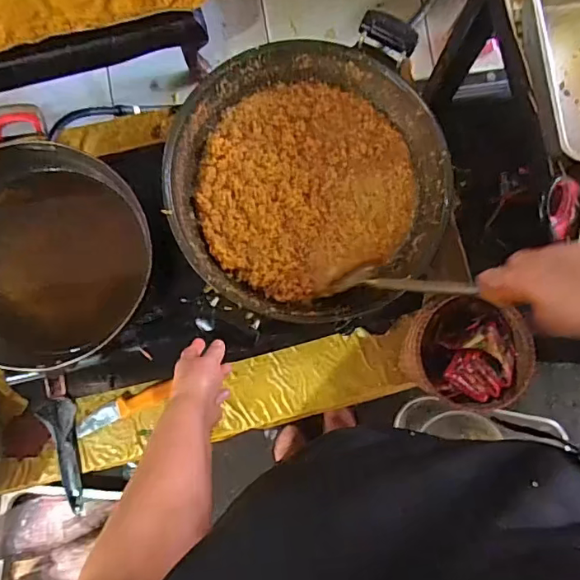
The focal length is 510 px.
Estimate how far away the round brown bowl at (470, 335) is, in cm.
87.0
